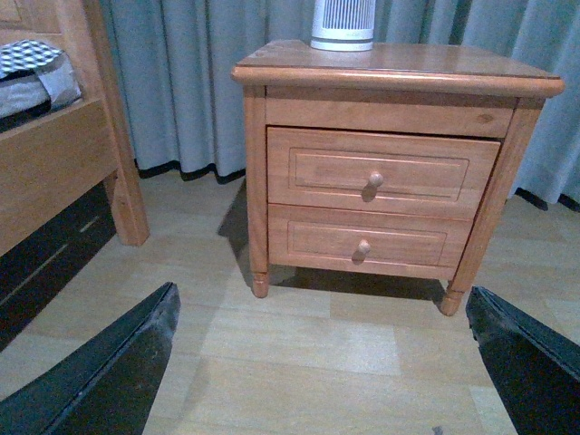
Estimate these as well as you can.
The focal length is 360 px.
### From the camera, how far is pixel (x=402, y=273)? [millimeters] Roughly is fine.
682 mm

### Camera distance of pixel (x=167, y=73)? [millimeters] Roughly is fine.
1079 mm

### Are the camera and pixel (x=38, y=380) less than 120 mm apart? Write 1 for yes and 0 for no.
1

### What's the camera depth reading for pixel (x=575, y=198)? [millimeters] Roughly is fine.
1142 mm

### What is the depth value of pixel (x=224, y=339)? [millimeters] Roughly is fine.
692 mm

